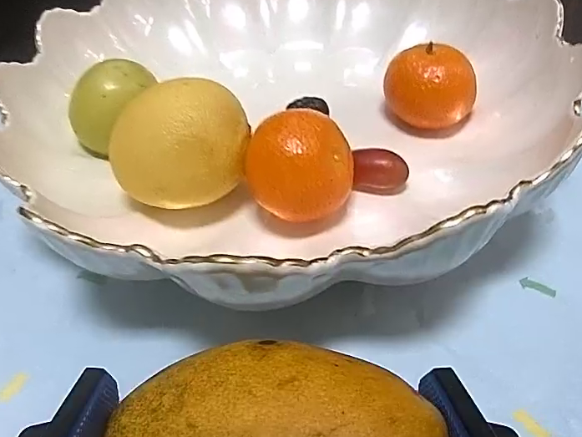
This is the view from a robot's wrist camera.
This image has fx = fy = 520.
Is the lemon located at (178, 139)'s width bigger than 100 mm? nope
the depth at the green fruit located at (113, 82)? 226 mm
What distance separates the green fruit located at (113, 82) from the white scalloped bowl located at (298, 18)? 144 mm
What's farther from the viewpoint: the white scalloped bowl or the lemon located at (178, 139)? the white scalloped bowl
